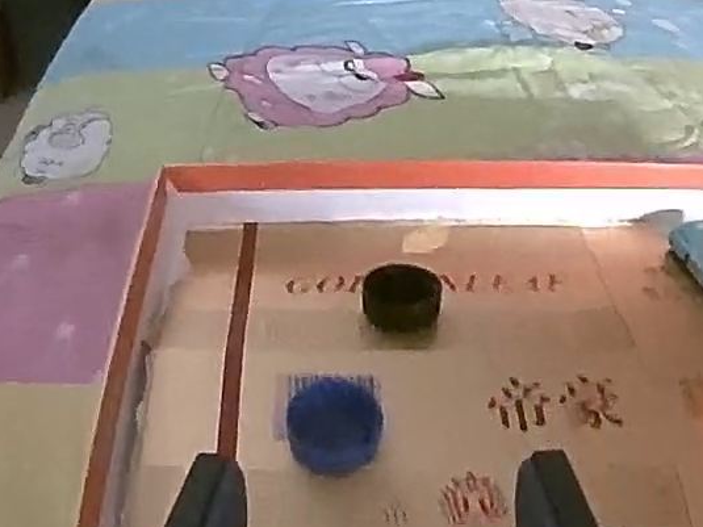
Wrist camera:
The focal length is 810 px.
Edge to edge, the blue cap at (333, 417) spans 3 centimetres.
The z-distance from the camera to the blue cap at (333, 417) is 25 centimetres.
